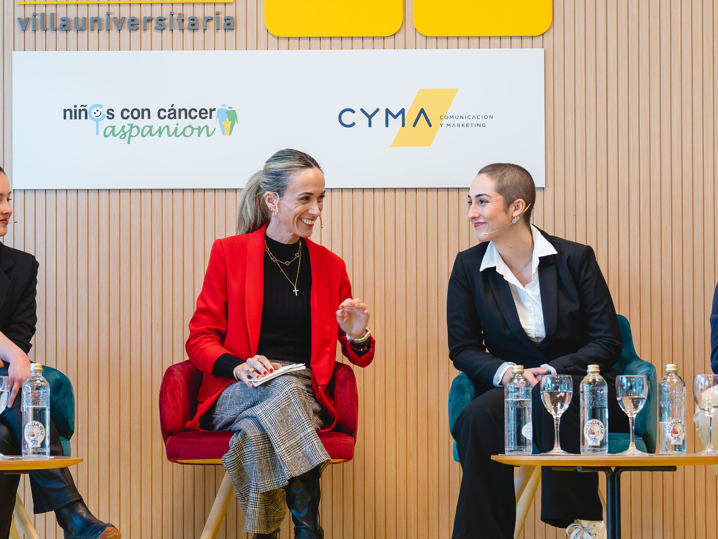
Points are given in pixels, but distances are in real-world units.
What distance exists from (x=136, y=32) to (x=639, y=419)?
2124 millimetres

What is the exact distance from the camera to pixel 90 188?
404 centimetres

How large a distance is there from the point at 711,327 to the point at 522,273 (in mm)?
624

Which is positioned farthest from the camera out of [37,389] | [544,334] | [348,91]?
[348,91]

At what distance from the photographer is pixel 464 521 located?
3.17 metres

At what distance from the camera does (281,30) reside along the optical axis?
4.14 m

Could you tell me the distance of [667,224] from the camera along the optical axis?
4190 millimetres

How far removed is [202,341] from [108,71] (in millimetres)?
1165

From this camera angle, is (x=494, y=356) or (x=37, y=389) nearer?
(x=37, y=389)

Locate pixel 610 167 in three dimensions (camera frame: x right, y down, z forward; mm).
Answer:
(864, -347, 4193)

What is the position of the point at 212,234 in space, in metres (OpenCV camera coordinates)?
(-0.51, -0.12, 4.08)

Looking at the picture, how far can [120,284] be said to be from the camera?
404cm

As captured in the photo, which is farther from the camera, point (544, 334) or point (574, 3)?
point (574, 3)

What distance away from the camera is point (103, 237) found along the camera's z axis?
13.2ft

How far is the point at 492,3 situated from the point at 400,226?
0.84 meters

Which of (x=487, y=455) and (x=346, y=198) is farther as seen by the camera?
(x=346, y=198)

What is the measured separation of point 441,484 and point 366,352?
81cm

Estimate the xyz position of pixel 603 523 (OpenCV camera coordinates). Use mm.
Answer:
(688, 717, 3349)

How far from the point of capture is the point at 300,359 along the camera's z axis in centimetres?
358

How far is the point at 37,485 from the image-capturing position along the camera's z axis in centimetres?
333

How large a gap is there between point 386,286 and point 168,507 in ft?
3.52

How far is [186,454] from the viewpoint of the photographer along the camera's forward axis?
3.35 meters

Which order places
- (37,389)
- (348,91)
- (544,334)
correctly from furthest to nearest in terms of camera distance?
(348,91), (544,334), (37,389)
